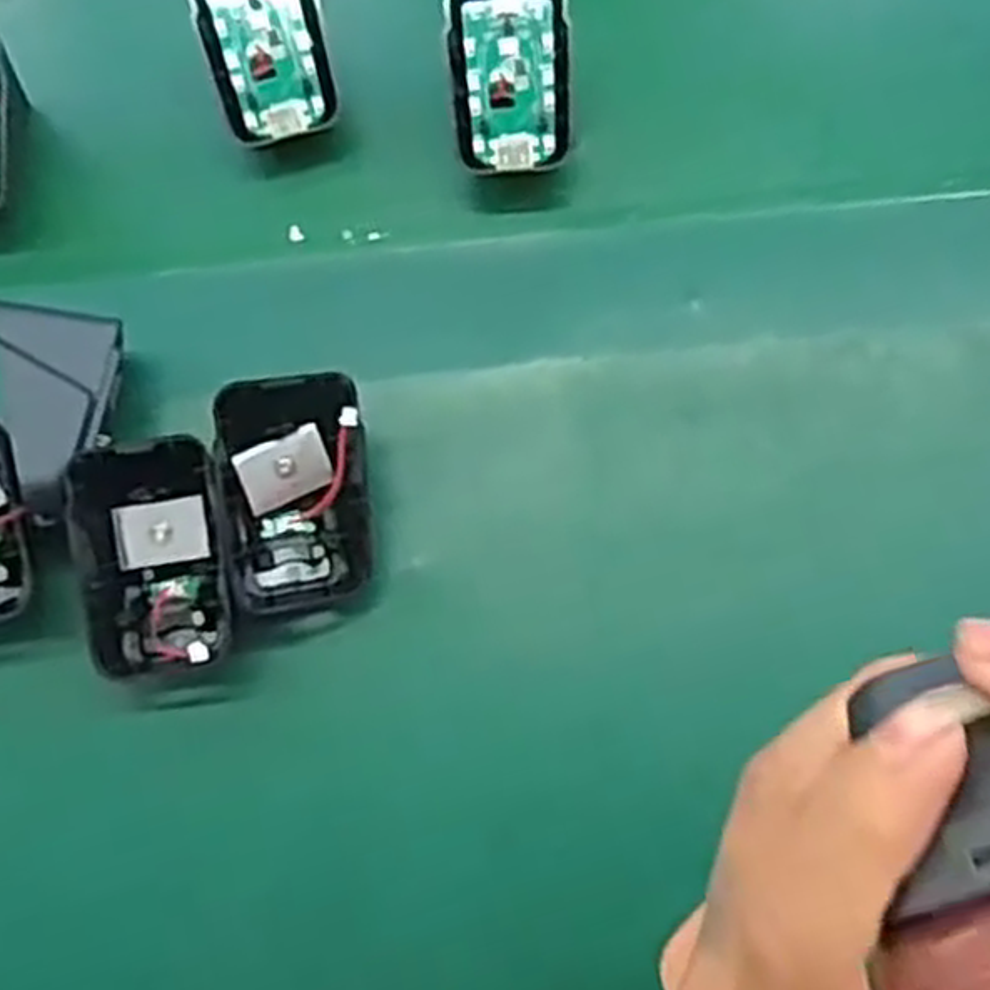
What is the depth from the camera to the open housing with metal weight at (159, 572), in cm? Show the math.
Edge pixels: (137, 444), (173, 677)
Real size parallel to the image plane ≈ 7.2 cm
Size in pixels = sqrt((173 - 137)^2 + (677 - 444)^2) = 236 px
Focal length ≈ 1210 px
Distance from the camera = focal length * real size / size in pixels = 1210 * 7.2 / 236 = 36.9 cm
